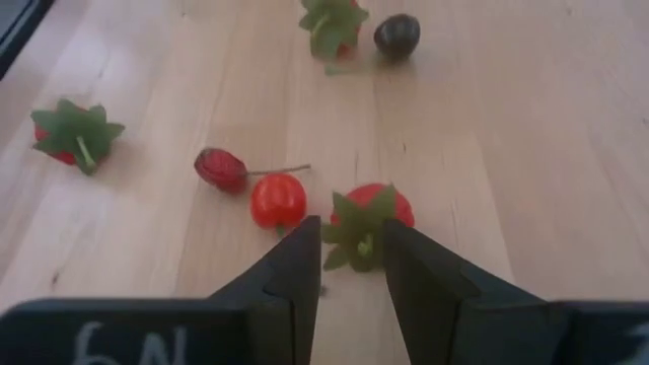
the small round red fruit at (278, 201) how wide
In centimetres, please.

2.3 cm.

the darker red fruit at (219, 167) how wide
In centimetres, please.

1.6 cm.

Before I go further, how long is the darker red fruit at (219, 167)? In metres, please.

0.025 m.

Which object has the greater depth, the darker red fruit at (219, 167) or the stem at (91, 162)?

The stem.

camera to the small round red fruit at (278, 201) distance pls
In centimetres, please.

13.4 cm.

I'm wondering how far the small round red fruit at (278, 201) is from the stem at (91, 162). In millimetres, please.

116 mm.

